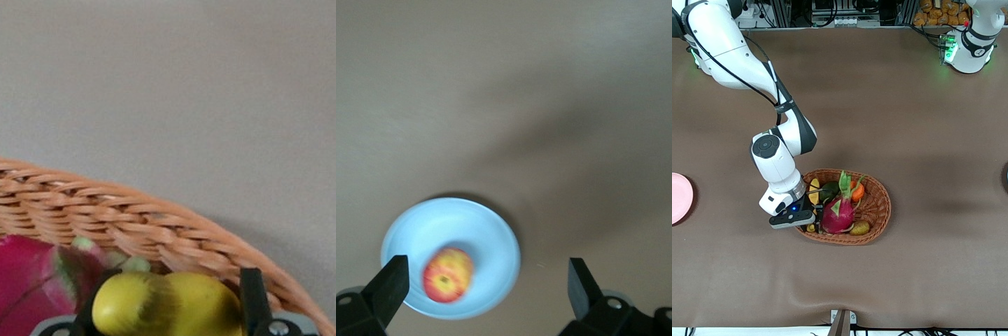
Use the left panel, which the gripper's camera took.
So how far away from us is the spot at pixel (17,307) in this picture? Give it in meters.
Close to 0.165m.
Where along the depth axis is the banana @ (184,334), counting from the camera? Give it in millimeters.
That's 139mm.
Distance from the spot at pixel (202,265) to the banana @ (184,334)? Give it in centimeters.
Around 4.2cm.
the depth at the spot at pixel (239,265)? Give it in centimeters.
Somewhere near 17.3cm.
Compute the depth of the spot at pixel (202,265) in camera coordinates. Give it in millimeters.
Maybe 178mm.
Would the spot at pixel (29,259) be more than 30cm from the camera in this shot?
no
